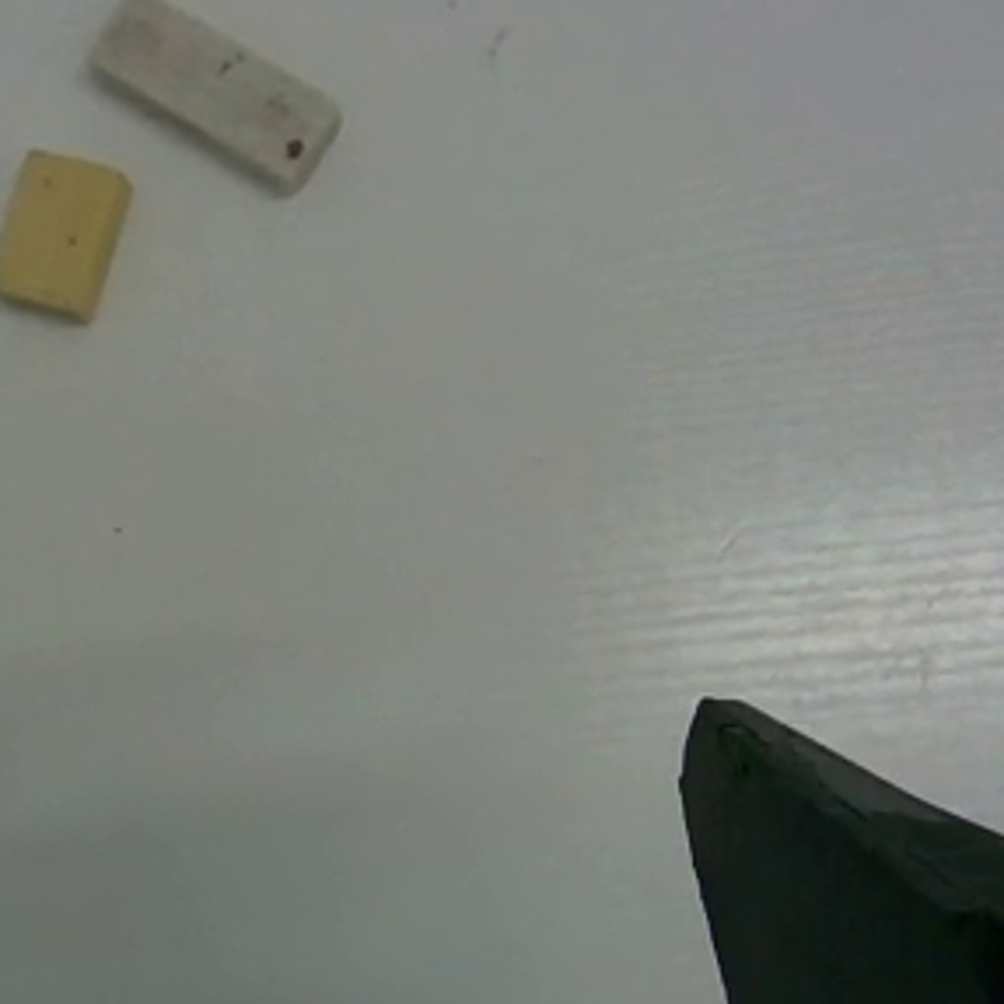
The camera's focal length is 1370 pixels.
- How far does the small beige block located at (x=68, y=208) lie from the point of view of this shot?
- Roughly 0.291 meters.
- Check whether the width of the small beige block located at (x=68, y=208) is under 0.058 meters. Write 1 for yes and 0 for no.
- 1
